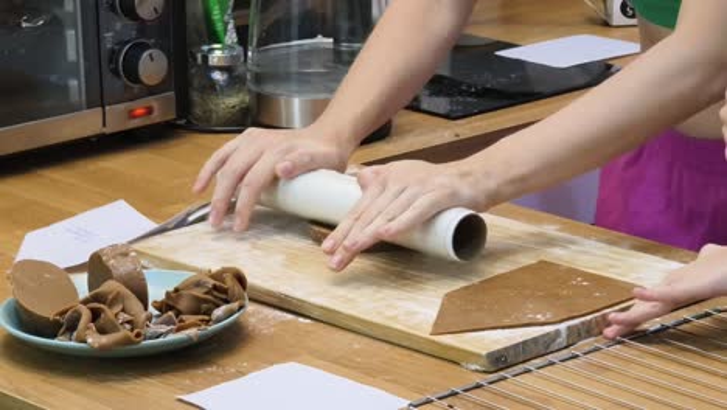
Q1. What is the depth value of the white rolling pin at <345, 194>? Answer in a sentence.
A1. It's roughly 8.0 feet from the lens.

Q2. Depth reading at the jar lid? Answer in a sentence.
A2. It's about 9.8 feet away.

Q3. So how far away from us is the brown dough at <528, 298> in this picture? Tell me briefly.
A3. About 7.5 feet from the camera.

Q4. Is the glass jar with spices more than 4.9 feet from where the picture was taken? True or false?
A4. True.

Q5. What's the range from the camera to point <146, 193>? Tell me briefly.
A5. Approximately 9.0 feet.

